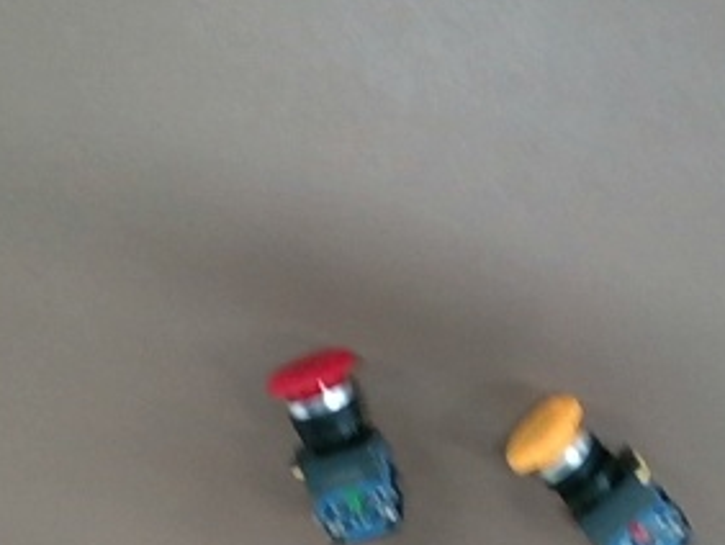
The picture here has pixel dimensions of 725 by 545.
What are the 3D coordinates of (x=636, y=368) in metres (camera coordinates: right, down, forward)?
(0.116, 0.041, 0.417)

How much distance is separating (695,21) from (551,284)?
11.6 cm

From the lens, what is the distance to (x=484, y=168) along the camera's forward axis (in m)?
0.412

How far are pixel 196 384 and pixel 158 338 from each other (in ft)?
0.084

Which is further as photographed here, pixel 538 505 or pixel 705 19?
pixel 538 505

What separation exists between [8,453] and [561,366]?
247 millimetres

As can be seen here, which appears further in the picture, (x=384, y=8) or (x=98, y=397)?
(x=98, y=397)

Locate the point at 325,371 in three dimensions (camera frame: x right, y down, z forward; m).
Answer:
(-0.015, 0.041, 0.403)

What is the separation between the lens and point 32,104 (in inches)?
16.60

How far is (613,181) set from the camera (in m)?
0.409

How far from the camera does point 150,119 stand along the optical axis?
0.419m

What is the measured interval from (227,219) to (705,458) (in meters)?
0.228

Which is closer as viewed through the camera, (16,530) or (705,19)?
(705,19)

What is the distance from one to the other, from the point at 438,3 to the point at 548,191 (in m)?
0.086

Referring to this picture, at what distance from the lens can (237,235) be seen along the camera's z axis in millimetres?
422

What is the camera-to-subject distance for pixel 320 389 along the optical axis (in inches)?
15.75

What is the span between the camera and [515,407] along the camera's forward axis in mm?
422

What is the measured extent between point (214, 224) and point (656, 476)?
0.713 ft

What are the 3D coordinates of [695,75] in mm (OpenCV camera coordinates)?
(132, -77, 402)

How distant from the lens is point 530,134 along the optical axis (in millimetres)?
409

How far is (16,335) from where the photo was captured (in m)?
0.434
